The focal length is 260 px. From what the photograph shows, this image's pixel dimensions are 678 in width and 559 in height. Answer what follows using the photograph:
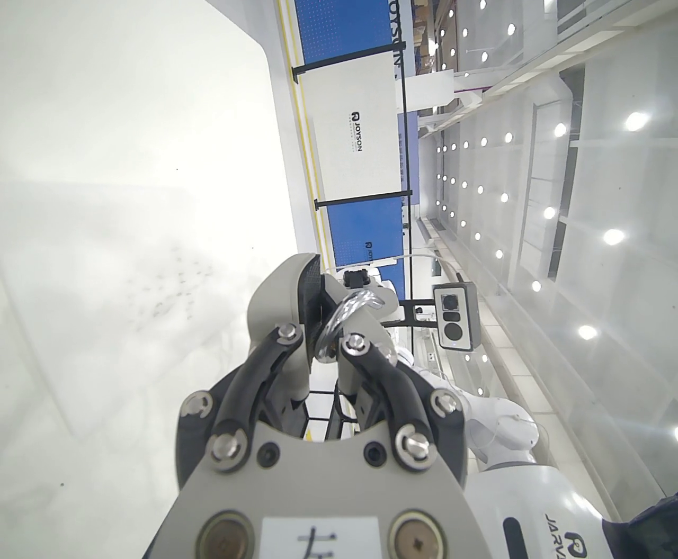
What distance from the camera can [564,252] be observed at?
4214 mm

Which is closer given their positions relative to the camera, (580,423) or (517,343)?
(580,423)

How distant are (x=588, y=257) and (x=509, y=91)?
3.546 metres

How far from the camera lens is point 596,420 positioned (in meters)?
3.640

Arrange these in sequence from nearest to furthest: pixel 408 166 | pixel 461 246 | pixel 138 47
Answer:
pixel 138 47
pixel 408 166
pixel 461 246

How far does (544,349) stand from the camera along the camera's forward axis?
468.1 centimetres

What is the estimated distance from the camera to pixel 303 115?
296.9cm

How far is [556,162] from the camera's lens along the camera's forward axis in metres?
4.161

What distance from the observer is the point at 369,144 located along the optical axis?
2952 mm

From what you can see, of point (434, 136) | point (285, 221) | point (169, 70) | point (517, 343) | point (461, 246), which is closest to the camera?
point (169, 70)

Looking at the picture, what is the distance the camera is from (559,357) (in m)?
4.356

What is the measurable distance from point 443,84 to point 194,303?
6102 millimetres

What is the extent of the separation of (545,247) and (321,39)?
16.439ft

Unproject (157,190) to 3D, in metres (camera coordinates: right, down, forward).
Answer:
(-0.194, -0.102, 0.276)

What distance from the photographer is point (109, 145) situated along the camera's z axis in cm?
22.3

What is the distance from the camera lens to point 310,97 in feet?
9.377

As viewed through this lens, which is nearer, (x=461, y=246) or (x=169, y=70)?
(x=169, y=70)

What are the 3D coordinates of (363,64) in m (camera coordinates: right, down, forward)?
(0.348, -2.280, 2.567)

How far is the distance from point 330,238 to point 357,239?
39.6 cm

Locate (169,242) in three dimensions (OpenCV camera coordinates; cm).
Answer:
(-19.0, -4.5, 29.3)

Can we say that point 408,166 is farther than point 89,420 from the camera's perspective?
Yes

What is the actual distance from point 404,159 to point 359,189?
0.629 metres

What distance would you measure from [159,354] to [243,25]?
253.2 cm
